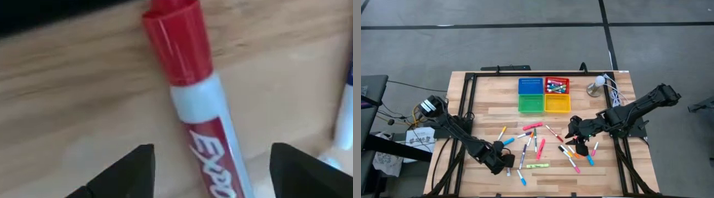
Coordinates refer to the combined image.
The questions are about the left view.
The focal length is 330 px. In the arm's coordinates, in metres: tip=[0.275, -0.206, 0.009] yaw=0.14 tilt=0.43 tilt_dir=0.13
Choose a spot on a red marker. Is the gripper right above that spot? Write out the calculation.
Red marker: pixel (202, 124)
Spot straight below the gripper: (209, 153)
Error right in the image ~ -0.003 m
Error up in the image ~ 0.012 m
Image right, in the arm's axes = (cos(yaw), sin(yaw)) = (cos(0.14), sin(0.14)) = (0.990, 0.140)
Image up, in the arm's axes = (-sin(yaw), cos(yaw)) = (-0.140, 0.990)
Move = error right * image right + error up * image up = -0.003 * (0.990, 0.140) + 0.012 * (-0.140, 0.990) = (-0.005, 0.011) m
Goal = tip + move = (0.275, -0.206) + (-0.005, 0.011) = (0.270, -0.195) m
Length of the move = sqrt((-0.005)**2 + 0.011**2) = 0.012 m
Lined up (within 0.02 m)? 0.012 < 0.02, so yes
